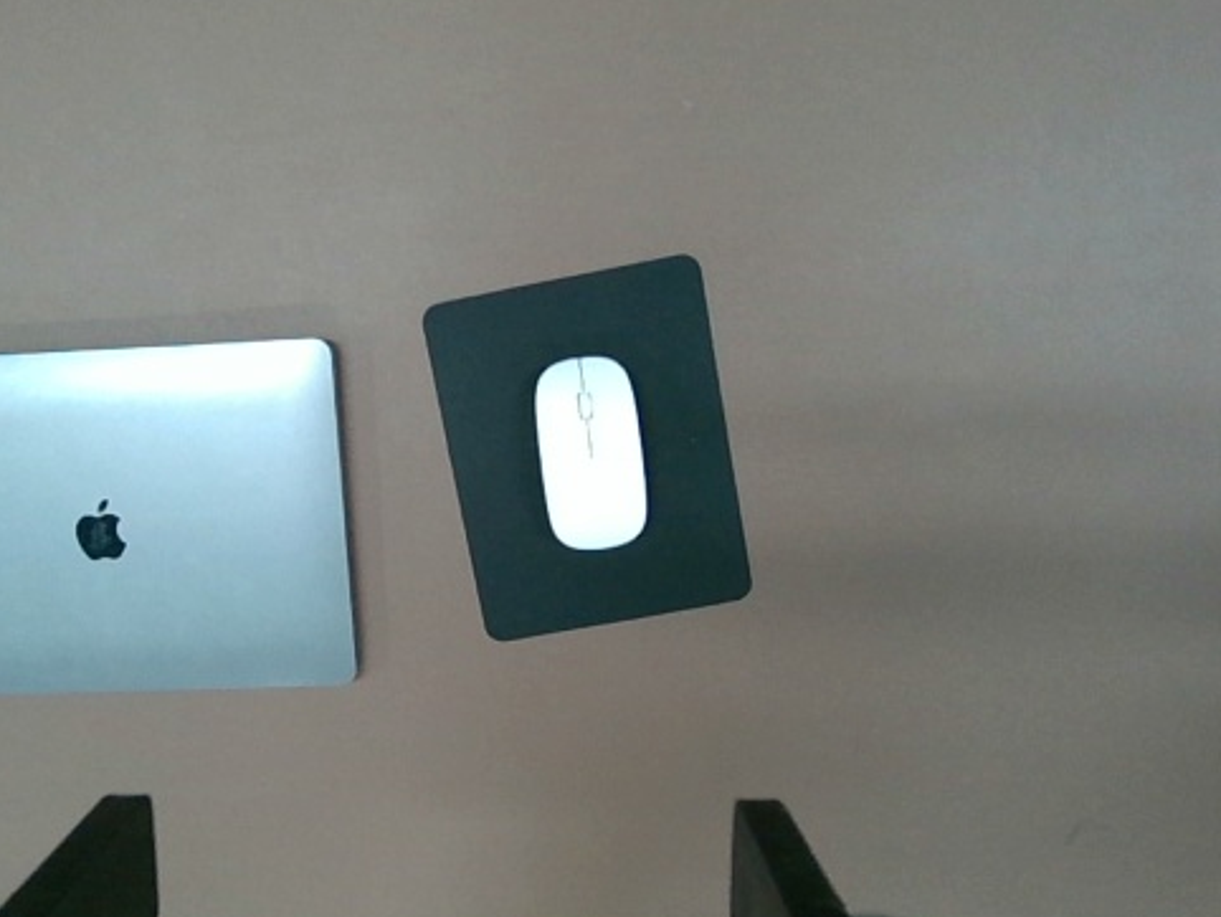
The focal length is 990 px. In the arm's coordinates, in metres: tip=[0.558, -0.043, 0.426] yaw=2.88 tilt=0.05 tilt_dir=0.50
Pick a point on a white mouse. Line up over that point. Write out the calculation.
White mouse: at (588, 436)
Going straight down, the gripper lands at: (515, 494)
Offset right in the image ≈ 0.042 m
Offset up in the image ≈ 0.036 m
Image right, in the arm's axes = (cos(yaw), sin(yaw)) = (cos(2.88), sin(2.88)) = (-0.966, 0.259)
Image up, in the arm's axes = (-sin(yaw), cos(yaw)) = (-0.259, -0.966)
Move = offset right · image right + offset up · image up = 0.042 · (-0.966, 0.259) + 0.036 · (-0.259, -0.966) = (-0.050, -0.024) m
Target = tip + move = (0.558, -0.043) + (-0.050, -0.024) = (0.508, -0.067) m
Distance to move = √((-0.050)² + (-0.024)²) = 0.055 m
Lined up before moving (within 0.02 m)? 0.055 ≥ 0.02, so no
